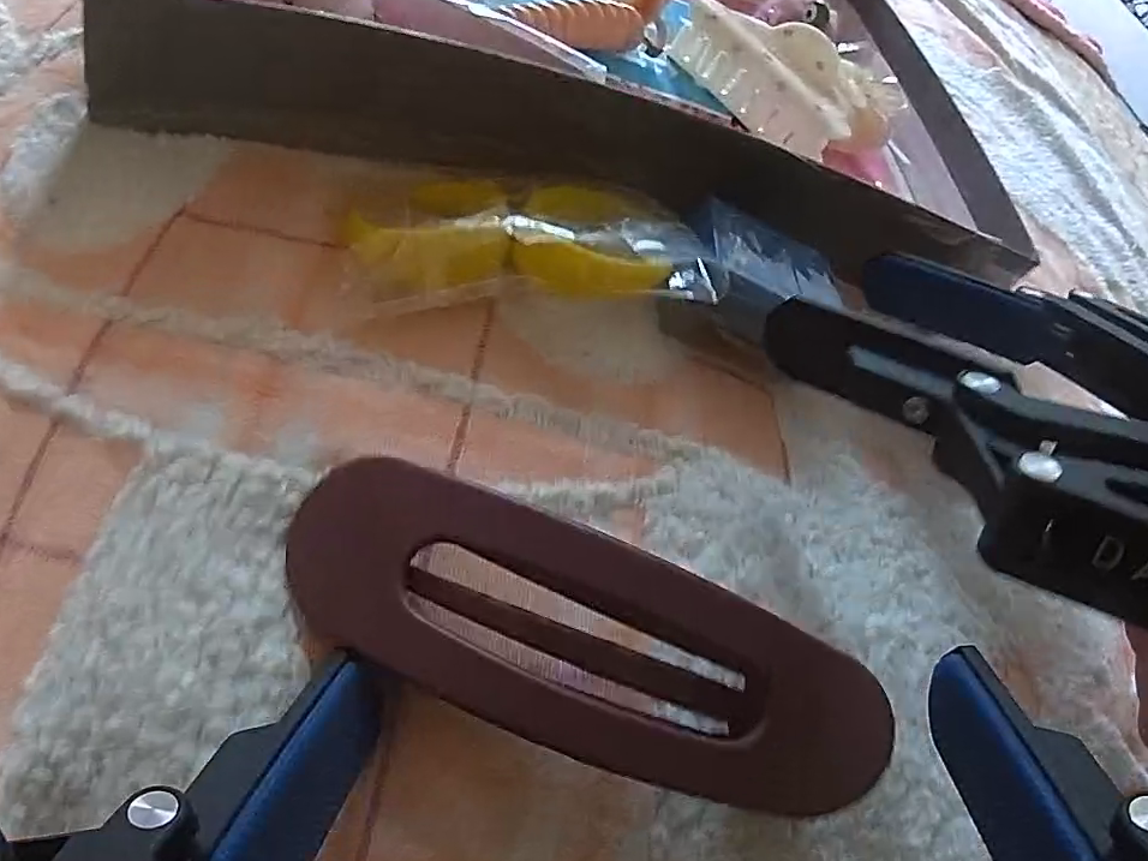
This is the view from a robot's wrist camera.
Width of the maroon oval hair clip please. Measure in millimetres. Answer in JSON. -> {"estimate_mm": 33}
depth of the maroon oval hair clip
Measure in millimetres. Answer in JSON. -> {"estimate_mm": 111}
